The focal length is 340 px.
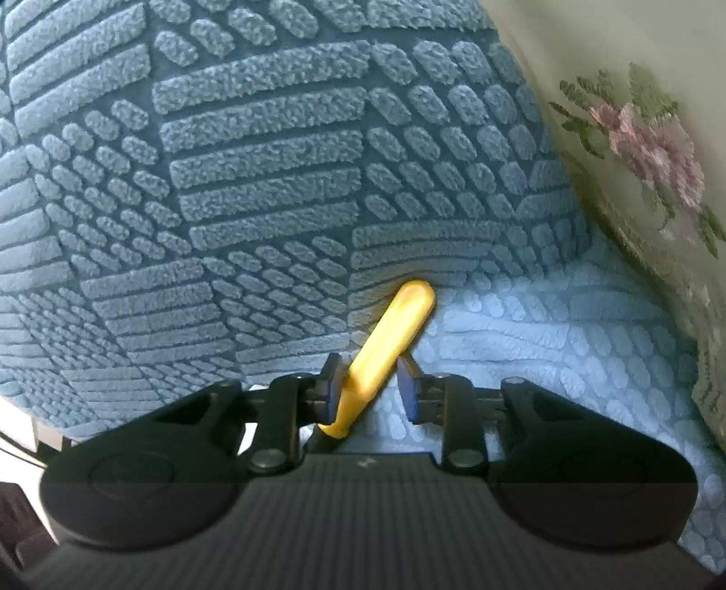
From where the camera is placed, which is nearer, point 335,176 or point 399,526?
point 399,526

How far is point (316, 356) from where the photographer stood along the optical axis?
136mm

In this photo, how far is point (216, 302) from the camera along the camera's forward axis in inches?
4.24

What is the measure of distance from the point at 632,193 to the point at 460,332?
0.096 meters

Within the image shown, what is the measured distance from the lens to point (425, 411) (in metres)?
0.096

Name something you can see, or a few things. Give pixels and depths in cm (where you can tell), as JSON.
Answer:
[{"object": "pale floral fabric", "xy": [644, 150]}, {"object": "yellow-handled screwdriver", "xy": [386, 344], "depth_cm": 12.8}]

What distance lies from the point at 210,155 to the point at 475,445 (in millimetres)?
93

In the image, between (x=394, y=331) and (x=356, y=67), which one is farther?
(x=394, y=331)

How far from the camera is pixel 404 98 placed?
0.240ft

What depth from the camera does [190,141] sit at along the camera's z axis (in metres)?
0.072

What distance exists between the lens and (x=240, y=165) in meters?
0.079

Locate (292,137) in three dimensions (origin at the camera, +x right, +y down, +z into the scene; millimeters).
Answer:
(-19, -38, 77)

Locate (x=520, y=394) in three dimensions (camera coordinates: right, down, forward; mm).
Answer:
(41, 28, 80)

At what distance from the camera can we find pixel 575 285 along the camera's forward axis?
128mm

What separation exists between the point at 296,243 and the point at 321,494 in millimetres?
71

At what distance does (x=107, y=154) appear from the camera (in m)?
0.067

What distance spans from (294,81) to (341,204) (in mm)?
37

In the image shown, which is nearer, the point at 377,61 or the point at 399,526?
the point at 399,526
